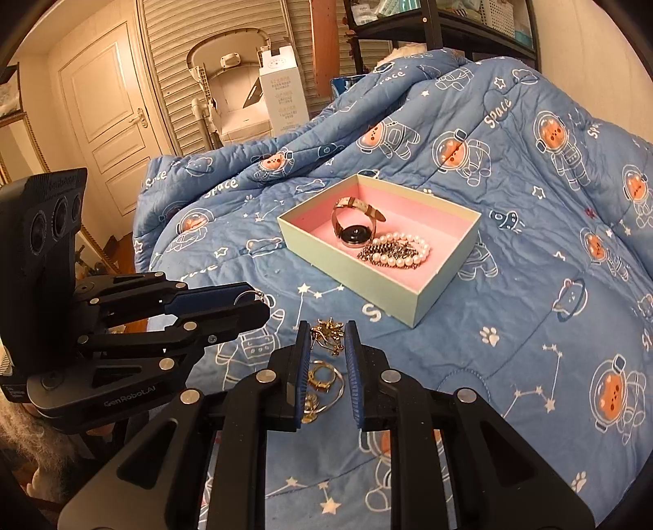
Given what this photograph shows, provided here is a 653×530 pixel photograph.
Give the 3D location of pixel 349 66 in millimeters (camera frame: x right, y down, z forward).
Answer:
(133, -1120, 1101)

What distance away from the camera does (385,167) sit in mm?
421

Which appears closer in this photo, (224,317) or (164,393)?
(164,393)

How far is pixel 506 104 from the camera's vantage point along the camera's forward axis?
27.2cm

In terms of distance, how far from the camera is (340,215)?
375mm

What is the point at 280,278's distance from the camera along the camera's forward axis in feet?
0.94

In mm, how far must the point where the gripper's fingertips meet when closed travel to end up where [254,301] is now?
47

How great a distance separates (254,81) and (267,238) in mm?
1348

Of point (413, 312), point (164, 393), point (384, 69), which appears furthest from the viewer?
point (384, 69)

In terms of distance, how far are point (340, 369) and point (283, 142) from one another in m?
0.45

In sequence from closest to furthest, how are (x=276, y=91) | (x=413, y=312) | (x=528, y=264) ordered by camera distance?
(x=413, y=312)
(x=528, y=264)
(x=276, y=91)

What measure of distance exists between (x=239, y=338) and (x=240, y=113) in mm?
1405

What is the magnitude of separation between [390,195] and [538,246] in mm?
229

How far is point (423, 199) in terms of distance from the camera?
0.981ft

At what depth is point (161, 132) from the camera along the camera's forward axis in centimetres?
156.9

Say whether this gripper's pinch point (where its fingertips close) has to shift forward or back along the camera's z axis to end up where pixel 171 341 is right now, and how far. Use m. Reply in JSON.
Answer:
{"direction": "back", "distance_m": 0.035}

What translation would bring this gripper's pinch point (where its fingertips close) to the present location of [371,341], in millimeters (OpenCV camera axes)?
(39, 33, 82)

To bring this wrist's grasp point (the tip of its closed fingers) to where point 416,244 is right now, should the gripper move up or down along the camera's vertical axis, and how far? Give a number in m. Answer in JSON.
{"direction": "up", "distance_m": 0.059}

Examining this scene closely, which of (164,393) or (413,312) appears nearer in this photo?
(164,393)

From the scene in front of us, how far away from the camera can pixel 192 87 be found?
3.479 feet

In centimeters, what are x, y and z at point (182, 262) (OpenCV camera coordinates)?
(-21.4, 0.0, 33.1)

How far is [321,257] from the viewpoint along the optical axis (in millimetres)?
270

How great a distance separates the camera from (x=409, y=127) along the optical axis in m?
0.36

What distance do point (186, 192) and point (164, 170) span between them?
75 millimetres

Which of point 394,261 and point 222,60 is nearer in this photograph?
point 394,261

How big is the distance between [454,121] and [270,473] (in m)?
0.50

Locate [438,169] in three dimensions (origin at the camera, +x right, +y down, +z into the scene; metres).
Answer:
(0.190, -0.158, 0.373)
